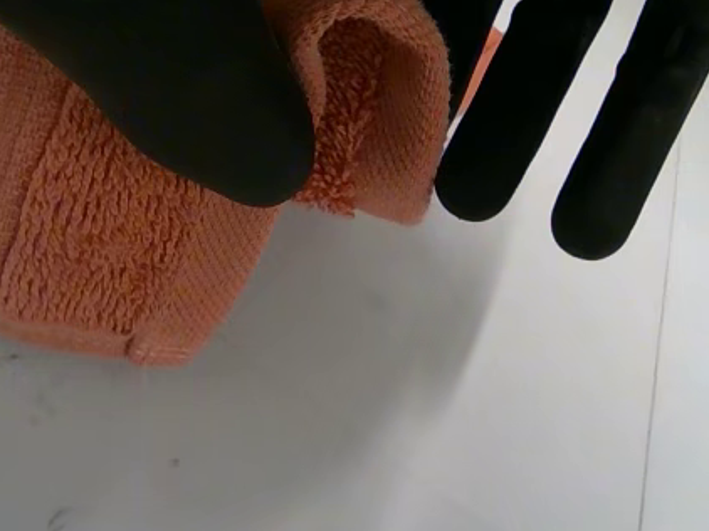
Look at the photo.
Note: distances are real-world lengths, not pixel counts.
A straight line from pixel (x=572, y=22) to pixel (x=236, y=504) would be 12 centimetres long.
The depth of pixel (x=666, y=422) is 22 centimetres.
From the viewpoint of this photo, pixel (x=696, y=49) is 11 centimetres away.
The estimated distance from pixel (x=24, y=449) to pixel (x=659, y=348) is 21 centimetres.
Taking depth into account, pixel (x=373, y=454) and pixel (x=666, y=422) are 12 centimetres apart.
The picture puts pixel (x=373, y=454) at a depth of 17 centimetres.
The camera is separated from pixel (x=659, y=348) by 24 centimetres.
